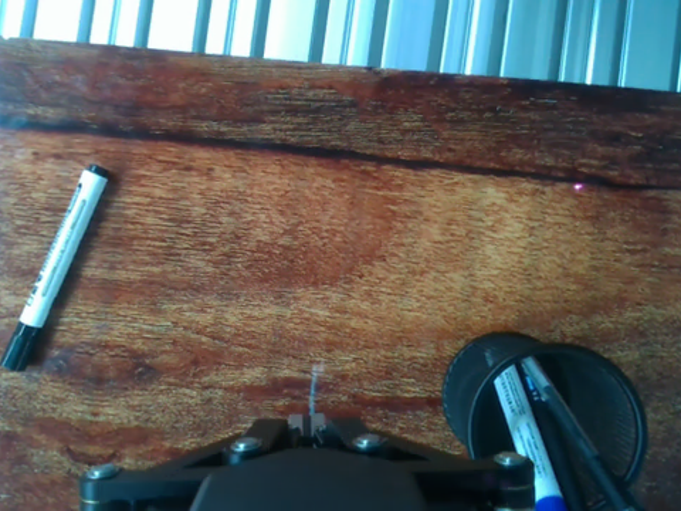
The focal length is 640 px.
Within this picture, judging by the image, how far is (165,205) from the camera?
1.412ft

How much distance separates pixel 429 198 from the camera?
0.430m

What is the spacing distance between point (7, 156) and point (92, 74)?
81 millimetres

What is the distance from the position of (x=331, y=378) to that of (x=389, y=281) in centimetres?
7.5

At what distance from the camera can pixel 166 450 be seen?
426 mm

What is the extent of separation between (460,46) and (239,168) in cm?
17.0

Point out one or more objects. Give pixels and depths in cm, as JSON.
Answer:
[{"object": "pen holder", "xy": [546, 409], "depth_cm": 36.3}, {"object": "counter", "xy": [329, 226], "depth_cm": 42.9}]

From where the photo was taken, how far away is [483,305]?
427 millimetres

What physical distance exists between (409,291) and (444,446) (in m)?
0.104

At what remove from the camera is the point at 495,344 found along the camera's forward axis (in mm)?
387

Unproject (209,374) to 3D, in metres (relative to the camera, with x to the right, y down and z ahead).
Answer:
(-0.088, 0.079, 0.427)

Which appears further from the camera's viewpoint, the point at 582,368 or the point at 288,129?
the point at 288,129

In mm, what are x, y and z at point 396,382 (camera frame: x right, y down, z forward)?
(37, 84, 426)

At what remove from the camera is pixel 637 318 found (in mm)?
427

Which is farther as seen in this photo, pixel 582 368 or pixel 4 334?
pixel 4 334

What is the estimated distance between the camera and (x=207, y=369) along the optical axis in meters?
0.427

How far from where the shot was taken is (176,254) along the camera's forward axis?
429 millimetres

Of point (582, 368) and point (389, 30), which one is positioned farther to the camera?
point (389, 30)
